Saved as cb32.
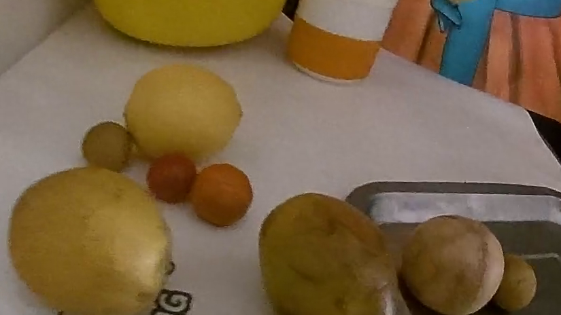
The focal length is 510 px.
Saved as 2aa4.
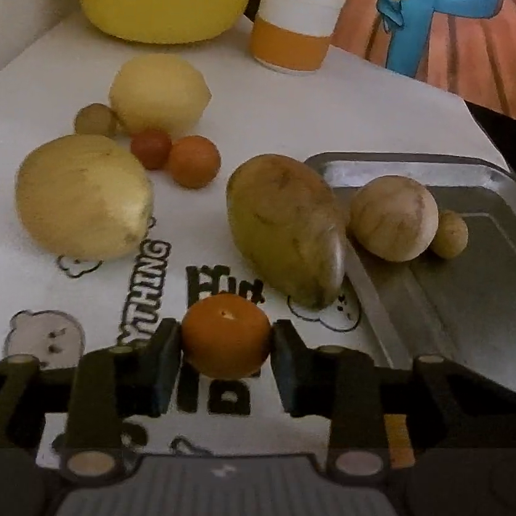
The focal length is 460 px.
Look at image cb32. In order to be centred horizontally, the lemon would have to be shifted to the right.
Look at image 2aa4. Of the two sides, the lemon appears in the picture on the left.
